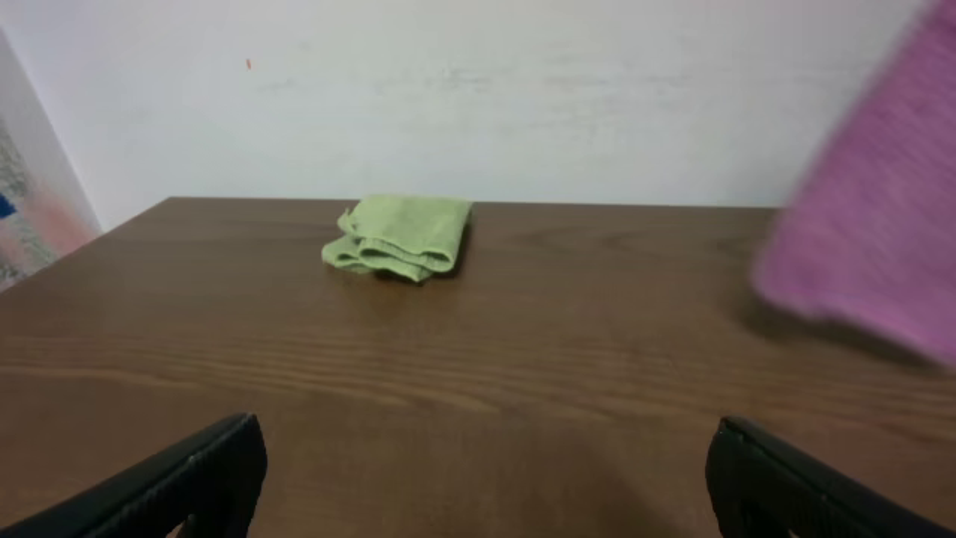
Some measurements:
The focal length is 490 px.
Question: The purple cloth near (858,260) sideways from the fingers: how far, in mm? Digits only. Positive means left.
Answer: -237

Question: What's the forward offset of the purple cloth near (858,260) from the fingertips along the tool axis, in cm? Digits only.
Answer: 20.4

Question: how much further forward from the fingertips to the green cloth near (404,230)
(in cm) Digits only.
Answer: 37.8

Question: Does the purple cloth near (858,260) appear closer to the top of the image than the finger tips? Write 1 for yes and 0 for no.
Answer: 1

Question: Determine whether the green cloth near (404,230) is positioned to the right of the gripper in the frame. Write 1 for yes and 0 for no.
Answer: 0

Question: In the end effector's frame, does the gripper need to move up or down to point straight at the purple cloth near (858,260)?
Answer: down

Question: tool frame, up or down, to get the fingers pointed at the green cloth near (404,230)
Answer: down

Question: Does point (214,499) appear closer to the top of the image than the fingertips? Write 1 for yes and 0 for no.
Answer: 0

